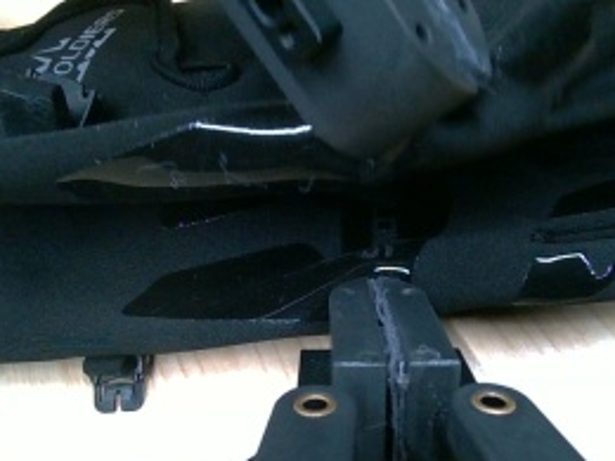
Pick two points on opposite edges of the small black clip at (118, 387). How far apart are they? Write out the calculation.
Actual size ≈ 1.3 cm
Endpoints: (118, 355), (118, 410)
Apparent size = 410 − 355 = 55 px
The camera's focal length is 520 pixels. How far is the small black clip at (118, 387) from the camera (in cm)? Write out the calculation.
Depth = focal length × actual size / apparent size = 520 × 1.3 / 55 = 12.3 cm
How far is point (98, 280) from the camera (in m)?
0.134
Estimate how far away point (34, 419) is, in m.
0.128
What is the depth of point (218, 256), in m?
0.121
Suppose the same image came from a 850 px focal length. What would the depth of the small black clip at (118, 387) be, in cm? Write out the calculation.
Depth = focal length × actual size / apparent size = 850 × 1.3 / 55 = 20.1 cm
